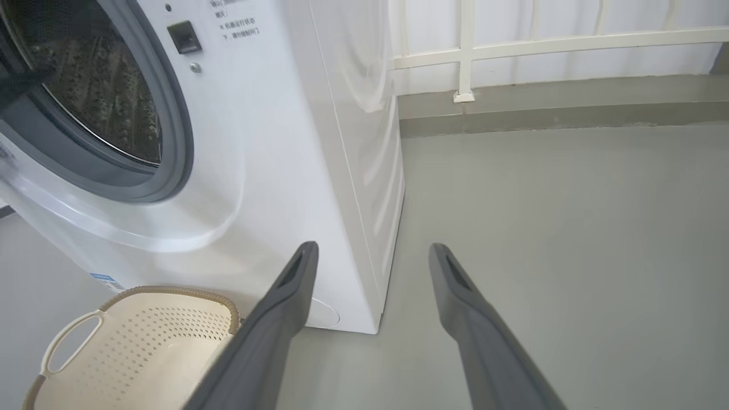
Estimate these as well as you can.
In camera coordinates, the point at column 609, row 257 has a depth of 500 mm.
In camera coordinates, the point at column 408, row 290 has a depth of 530 mm.
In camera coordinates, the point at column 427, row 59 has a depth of 895 mm.
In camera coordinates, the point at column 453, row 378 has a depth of 399 mm.
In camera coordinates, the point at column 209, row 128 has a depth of 271 mm.
